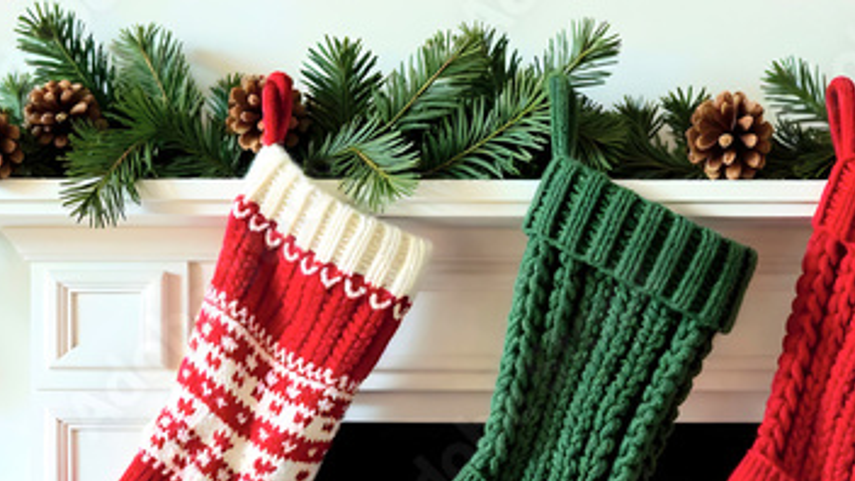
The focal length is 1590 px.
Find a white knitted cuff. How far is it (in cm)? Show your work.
Position in the image: (333, 224)
Edge pixels: (251, 171), (416, 278)
Apparent span = sqrt((416 - 251)^2 + (278 - 171)^2) = 197 px
Actual span ≈ 14.0 cm
Distance = focal length * actual span / apparent span = 1590 * 14.0 / 197 = 113.0 cm
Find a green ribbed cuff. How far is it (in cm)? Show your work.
Position in the image: (642, 244)
Edge pixels: (538, 188), (742, 297)
Apparent span = sqrt((742 - 538)^2 + (297 - 188)^2) = 231 px
Actual span ≈ 16.2 cm
Distance = focal length * actual span / apparent span = 1590 * 16.2 / 231 = 111.5 cm
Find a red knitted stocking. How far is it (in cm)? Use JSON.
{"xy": [258, 438], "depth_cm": 115.5}
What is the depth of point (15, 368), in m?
1.29
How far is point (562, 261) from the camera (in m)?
1.12
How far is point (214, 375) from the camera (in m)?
1.14
